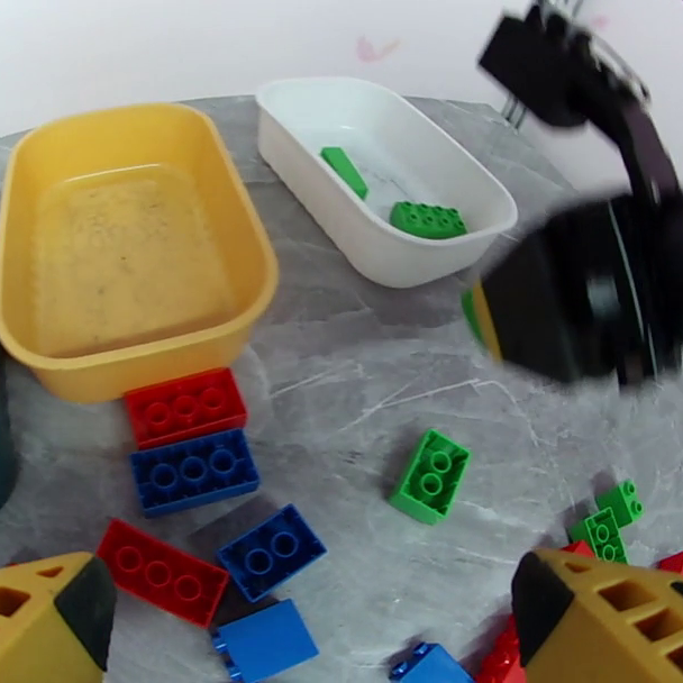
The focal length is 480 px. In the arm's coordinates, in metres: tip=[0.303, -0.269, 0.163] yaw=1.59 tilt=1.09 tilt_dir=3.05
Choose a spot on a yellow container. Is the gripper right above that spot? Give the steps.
Yellow container: pixel (133, 243)
Where the gripper would land: (258, 609)
Offset right in the picture ≈ -0.108 m
Offset up in the picture ≈ 0.240 m
Picture right, in the arm's axes = (cos(yaw), sin(yaw)) = (cos(1.59), sin(1.59)) = (-0.019, 1.000)
Picture up, in the arm's axes = (-sin(yaw), cos(yaw)) = (-1.000, -0.019)
Move = offset right × picture right + offset up × picture up = -0.108 × (-0.019, 1.000) + 0.240 × (-1.000, -0.019) = (-0.238, -0.113) m
Goal = tip + move = (0.303, -0.269) + (-0.238, -0.113) = (0.065, -0.382) m
Distance to move = √((-0.238)² + (-0.113)²) = 0.263 m
Lined up (within 0.02 m)? 0.263 ≥ 0.02, so no
